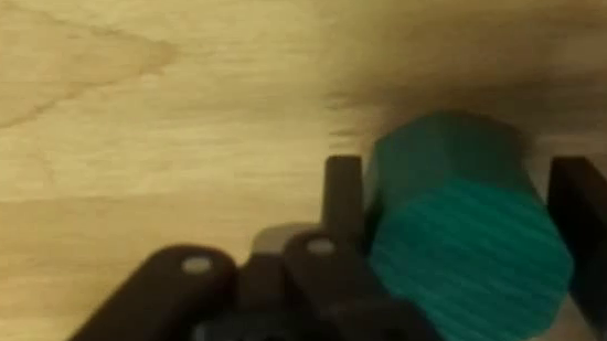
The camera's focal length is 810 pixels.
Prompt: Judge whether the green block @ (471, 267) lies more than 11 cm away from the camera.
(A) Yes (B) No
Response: (A) Yes

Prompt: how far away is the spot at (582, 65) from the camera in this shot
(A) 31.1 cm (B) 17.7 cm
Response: (B) 17.7 cm

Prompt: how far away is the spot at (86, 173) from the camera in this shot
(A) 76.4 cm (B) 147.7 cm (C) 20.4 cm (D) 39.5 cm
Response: (C) 20.4 cm

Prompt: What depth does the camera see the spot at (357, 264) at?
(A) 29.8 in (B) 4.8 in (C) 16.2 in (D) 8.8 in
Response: (B) 4.8 in

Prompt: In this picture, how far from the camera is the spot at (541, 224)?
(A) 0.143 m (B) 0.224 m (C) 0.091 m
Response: (A) 0.143 m

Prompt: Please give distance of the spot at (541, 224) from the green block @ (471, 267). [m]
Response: 0.014 m.

